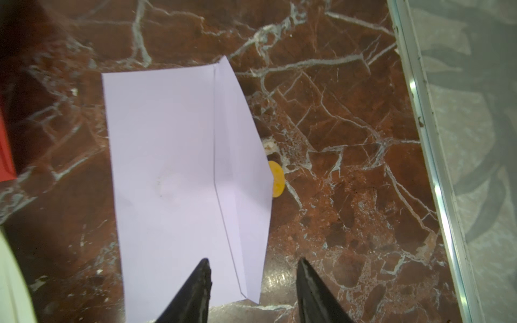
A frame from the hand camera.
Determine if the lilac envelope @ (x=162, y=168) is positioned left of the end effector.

Yes.

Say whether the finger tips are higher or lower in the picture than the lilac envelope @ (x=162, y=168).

Lower.

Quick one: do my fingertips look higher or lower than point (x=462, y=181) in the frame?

Lower.

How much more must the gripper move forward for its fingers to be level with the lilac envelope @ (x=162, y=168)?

Approx. 9.3 cm.

